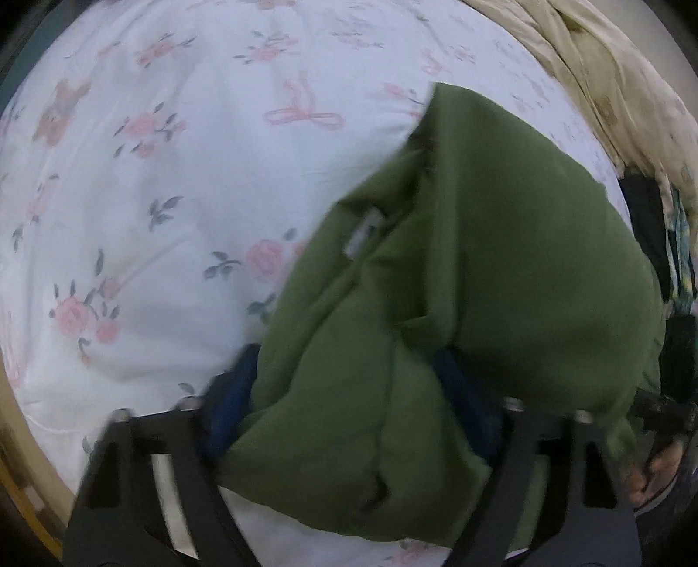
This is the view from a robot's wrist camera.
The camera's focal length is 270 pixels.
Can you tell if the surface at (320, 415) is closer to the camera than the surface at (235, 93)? Yep.
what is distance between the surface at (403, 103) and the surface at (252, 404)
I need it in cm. 21 cm.
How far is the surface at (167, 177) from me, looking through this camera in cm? 11 cm.
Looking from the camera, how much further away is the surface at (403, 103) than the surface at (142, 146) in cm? 6 cm.
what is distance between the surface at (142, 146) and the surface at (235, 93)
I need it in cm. 7 cm.
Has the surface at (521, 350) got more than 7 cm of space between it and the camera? Yep.
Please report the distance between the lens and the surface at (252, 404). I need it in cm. 9 cm.
